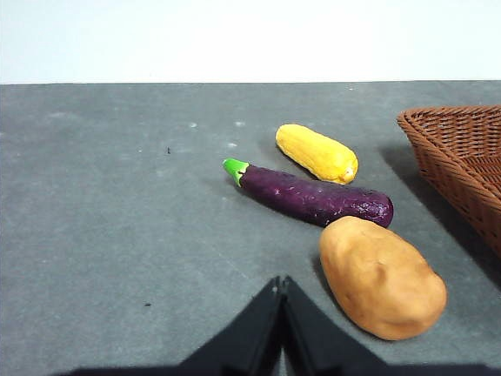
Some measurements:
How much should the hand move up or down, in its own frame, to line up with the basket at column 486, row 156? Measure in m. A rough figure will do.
Down: 0.04 metres
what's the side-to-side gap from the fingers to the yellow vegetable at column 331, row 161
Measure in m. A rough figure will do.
Right: 0.05 metres
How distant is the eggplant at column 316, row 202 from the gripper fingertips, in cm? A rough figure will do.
22 centimetres
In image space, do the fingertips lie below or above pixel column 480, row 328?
Above
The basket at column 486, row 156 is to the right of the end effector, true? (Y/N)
Y
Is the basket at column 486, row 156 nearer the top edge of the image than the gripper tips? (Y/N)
Y
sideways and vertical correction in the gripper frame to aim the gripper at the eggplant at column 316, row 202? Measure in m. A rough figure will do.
Right: 0.03 metres, down: 0.04 metres
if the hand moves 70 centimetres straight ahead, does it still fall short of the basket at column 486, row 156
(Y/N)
N
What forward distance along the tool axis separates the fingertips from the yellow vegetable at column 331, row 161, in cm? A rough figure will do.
28 centimetres
